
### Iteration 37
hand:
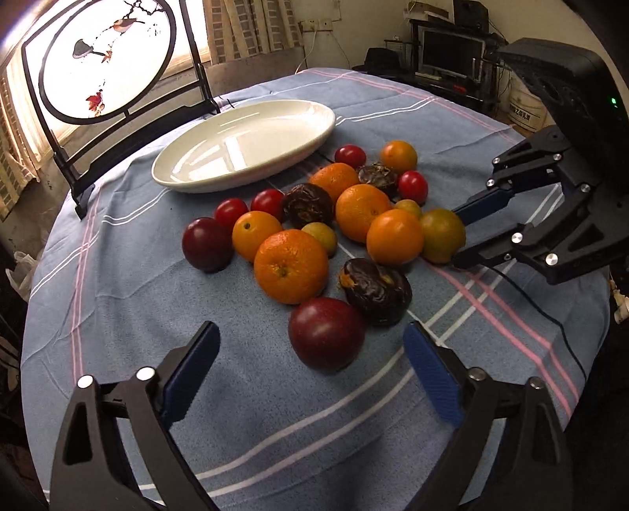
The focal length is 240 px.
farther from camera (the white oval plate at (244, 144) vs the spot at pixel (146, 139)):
the spot at pixel (146, 139)
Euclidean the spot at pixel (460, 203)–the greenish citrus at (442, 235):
9 cm
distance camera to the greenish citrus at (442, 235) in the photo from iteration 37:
14 cm
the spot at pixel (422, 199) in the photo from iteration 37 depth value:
19 cm

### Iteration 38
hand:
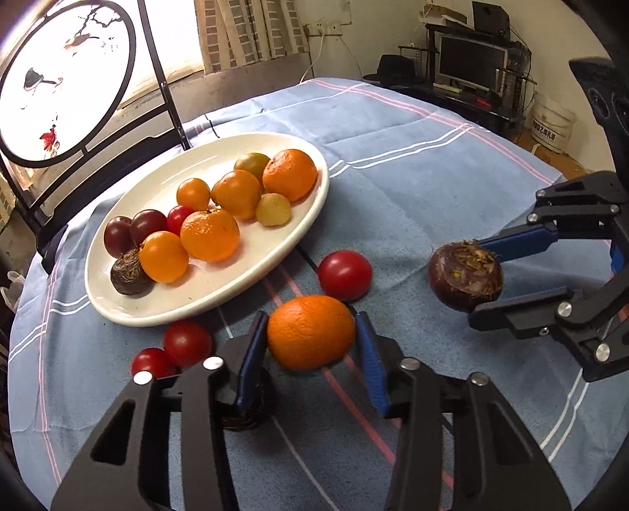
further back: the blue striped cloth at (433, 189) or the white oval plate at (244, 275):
the blue striped cloth
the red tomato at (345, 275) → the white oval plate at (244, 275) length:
6 cm
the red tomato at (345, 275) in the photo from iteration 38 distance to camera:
13 cm
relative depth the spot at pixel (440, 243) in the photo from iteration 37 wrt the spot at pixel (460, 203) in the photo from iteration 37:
-6 cm
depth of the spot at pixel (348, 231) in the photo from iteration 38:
18 cm
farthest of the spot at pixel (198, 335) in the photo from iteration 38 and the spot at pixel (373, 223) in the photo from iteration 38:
the spot at pixel (373, 223) in the photo from iteration 38
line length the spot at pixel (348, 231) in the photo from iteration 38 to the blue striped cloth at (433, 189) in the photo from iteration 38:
10 cm
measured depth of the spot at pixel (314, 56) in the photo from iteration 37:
96 cm
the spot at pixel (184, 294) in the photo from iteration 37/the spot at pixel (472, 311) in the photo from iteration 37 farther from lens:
the spot at pixel (184, 294) in the photo from iteration 37
